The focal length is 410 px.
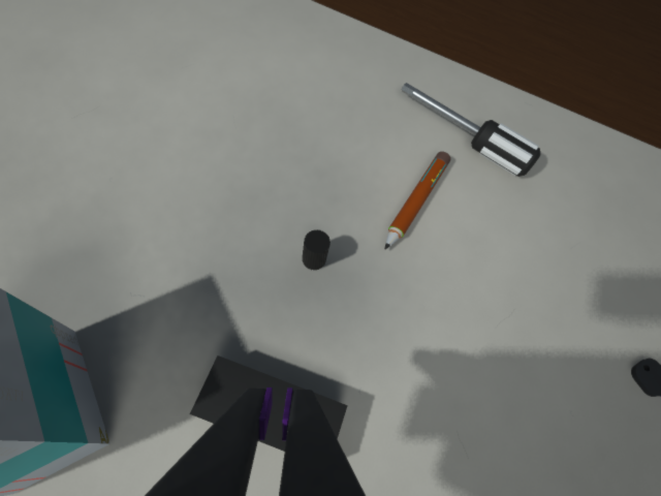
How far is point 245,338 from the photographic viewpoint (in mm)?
238

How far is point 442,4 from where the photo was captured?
56.27 inches

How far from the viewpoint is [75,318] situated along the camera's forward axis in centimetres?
23.2

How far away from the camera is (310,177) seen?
29.2 centimetres

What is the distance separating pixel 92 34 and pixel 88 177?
0.453 ft

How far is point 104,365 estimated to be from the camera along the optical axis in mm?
223

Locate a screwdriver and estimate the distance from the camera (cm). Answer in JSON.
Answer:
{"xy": [488, 136], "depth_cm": 29.8}

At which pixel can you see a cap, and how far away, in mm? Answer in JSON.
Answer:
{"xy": [315, 249], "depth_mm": 239}

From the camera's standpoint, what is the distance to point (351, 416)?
226mm

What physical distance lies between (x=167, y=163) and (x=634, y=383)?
330 mm

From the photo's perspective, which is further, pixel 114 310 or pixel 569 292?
pixel 569 292

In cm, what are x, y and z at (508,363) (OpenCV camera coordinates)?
(10.7, 6.9, 24.9)

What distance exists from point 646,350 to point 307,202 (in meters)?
0.237

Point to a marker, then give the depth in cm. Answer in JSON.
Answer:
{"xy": [417, 197], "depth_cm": 28.0}

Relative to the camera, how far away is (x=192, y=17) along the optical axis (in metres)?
0.350

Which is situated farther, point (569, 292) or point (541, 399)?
point (569, 292)

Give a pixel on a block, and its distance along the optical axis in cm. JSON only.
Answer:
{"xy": [242, 377], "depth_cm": 20.7}

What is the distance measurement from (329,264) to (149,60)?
0.718 ft

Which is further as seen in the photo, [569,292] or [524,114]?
[524,114]

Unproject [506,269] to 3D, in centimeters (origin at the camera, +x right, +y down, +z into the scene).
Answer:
(11.8, 1.4, 27.7)

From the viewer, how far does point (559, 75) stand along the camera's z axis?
1.333 metres
